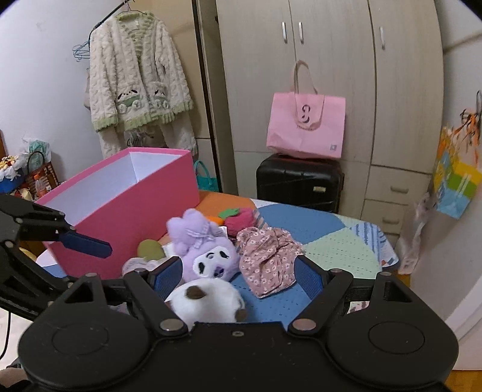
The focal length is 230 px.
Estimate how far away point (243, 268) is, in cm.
24.6
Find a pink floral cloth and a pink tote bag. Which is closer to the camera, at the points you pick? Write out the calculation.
Pink floral cloth: at (268, 256), depth: about 24.5 cm
Pink tote bag: at (306, 126), depth: about 83.1 cm
Comparison: 24.5 < 83.1
Closer: pink floral cloth
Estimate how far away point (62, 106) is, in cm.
104.6
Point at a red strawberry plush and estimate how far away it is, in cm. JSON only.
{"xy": [241, 218], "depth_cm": 32.6}
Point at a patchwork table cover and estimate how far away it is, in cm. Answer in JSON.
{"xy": [316, 225], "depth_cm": 35.8}
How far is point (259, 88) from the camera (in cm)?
92.9
